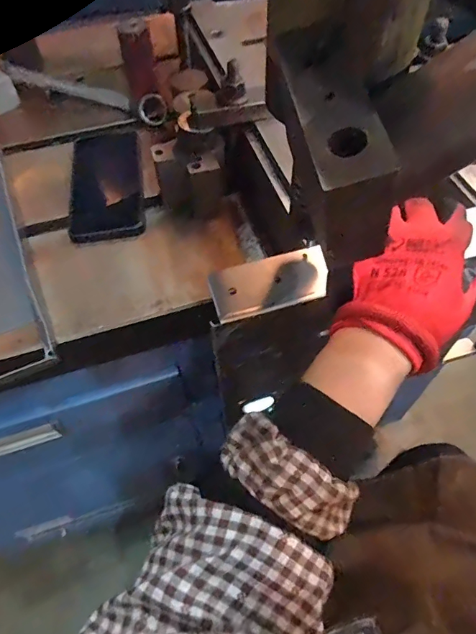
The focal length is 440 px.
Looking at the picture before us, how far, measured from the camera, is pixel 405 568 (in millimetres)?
444

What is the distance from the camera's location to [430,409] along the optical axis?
109.8 cm

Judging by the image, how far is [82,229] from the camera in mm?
467

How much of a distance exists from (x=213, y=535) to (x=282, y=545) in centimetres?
3.5

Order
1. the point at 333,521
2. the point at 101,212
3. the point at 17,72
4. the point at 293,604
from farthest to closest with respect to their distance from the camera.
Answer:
the point at 17,72
the point at 101,212
the point at 333,521
the point at 293,604

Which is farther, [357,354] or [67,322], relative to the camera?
[67,322]

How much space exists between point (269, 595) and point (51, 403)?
1.123ft

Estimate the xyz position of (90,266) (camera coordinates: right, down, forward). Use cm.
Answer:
(-15.0, -5.1, 44.4)

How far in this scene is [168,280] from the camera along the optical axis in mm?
430

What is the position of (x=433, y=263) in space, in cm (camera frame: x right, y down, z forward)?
(12.3, -3.4, 27.5)

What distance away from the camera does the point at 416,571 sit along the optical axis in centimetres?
44.2

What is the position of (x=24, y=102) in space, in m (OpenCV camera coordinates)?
(-0.298, -0.300, 0.612)

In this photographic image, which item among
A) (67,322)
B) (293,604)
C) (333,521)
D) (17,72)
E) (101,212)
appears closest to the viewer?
(293,604)

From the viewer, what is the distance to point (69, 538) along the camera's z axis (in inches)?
37.41

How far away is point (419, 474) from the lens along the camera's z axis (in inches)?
23.44

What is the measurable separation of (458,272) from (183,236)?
0.271 metres

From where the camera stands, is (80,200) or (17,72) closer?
(80,200)

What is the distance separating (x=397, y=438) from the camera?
1.107 m

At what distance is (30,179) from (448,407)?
1024 mm

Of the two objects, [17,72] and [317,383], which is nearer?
[317,383]

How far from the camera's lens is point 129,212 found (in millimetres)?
479

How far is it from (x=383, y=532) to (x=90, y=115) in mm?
623

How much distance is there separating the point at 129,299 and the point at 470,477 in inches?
19.71
